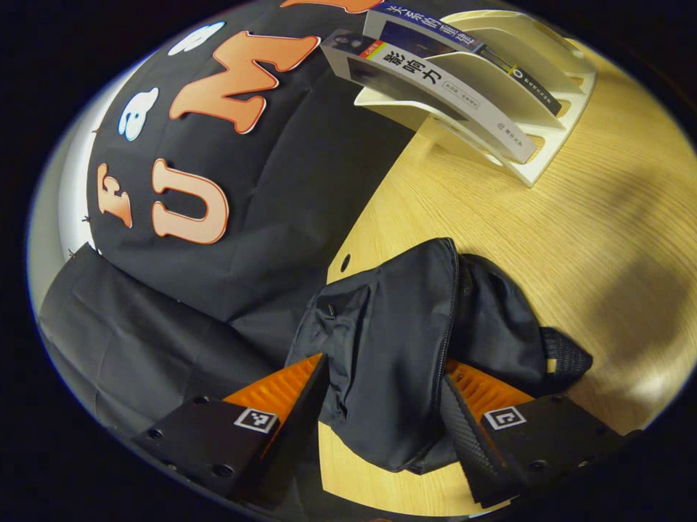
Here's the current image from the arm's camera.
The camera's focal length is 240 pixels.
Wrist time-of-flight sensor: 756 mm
**Question:** Camera distance of pixel [443, 164]?
**Answer:** 352 mm.

**Question:** Is the pale wooden desk located at [563, 239] further away from the camera than pixel [396, 157]? (yes/no)
**Answer:** No.

**Question:** Can you measure pixel [443, 164] to the pale wooden desk located at [563, 239]?
**Answer:** 284 mm.

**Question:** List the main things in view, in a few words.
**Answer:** Black bag, books, rack, cutout letters, gripper fingers

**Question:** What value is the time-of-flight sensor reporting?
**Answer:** 756 mm

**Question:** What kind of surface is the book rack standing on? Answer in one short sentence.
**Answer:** It is standing on a light wood-grain tabletop.

**Question:** Pixel [187, 300]: less than 590 mm from camera? (yes/no)
**Answer:** No.

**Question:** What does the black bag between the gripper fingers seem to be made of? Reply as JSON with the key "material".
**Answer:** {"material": "fabric"}

